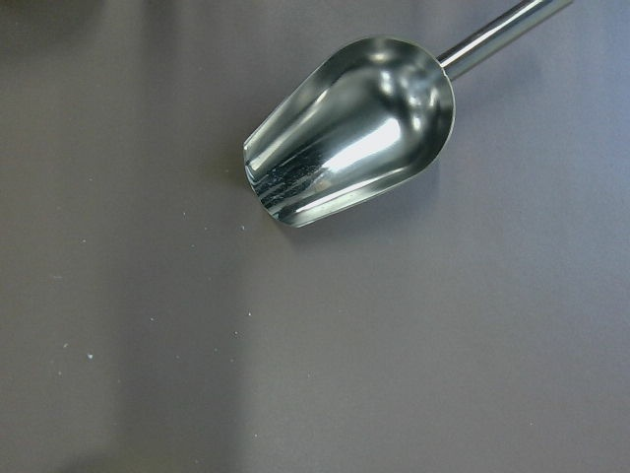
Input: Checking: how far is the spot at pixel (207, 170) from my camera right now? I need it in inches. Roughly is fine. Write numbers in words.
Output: thirteen inches
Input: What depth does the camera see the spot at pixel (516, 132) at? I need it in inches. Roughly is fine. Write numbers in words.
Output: thirteen inches
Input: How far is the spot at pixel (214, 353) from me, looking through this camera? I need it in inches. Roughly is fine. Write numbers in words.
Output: thirteen inches
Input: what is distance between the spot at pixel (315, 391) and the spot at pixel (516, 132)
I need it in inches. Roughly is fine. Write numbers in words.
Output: nine inches
